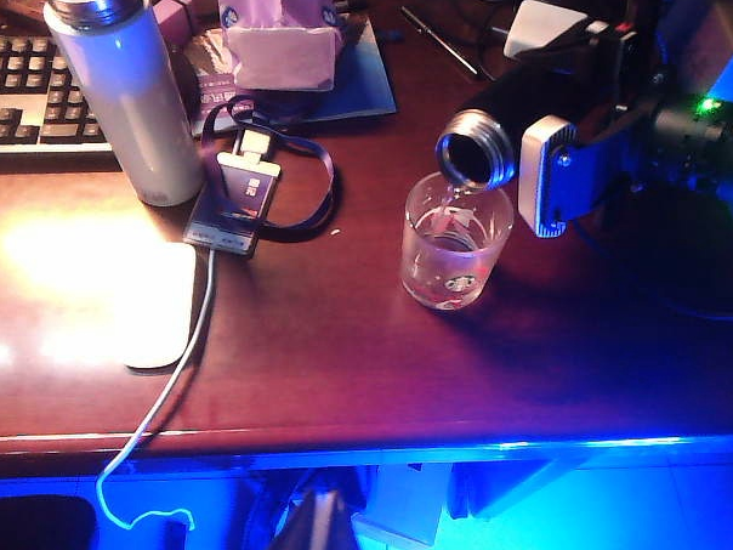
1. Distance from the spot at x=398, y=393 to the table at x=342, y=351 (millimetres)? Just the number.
56
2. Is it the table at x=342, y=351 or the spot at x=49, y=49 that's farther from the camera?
spot at x=49, y=49
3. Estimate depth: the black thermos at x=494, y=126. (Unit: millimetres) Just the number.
343
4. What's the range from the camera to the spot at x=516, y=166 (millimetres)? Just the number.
356
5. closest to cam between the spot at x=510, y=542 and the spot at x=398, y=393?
spot at x=398, y=393
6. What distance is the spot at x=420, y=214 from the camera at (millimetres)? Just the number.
426
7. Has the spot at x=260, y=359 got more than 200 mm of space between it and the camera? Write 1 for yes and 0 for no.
1
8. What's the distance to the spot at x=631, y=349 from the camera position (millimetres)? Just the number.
449
